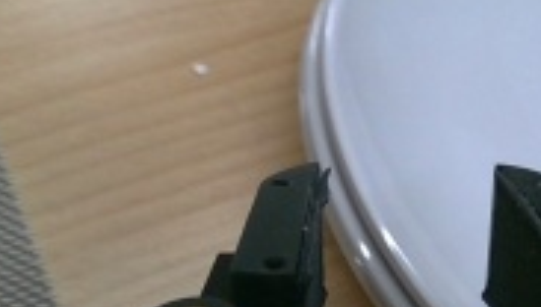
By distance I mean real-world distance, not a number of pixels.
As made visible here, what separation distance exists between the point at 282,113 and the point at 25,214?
0.226 feet

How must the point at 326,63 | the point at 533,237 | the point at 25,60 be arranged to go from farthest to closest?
the point at 25,60, the point at 326,63, the point at 533,237

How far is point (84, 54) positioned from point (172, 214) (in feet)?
0.17

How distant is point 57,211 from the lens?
150 millimetres

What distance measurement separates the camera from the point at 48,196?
0.15 metres

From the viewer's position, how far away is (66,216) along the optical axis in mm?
149

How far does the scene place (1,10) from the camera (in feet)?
0.60

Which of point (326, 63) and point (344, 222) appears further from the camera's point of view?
point (326, 63)

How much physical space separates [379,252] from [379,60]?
5.9 centimetres

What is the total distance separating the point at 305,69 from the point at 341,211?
0.146 feet

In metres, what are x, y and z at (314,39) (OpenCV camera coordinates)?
(0.012, -0.028, 0.162)

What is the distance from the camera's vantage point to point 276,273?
73mm

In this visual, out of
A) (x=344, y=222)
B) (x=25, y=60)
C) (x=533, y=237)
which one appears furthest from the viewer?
(x=25, y=60)

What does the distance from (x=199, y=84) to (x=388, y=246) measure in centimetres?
8.2

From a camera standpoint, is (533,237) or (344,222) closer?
(533,237)

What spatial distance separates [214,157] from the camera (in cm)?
16.5

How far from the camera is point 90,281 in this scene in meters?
0.14

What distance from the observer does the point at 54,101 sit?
167 millimetres

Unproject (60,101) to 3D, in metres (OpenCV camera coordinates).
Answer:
(-0.051, -0.013, 0.167)

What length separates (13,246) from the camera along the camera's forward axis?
143 mm

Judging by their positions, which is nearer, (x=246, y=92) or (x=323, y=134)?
(x=323, y=134)

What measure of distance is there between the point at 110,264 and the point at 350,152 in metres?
0.06

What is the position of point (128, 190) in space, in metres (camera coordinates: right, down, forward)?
(-0.033, 0.009, 0.156)
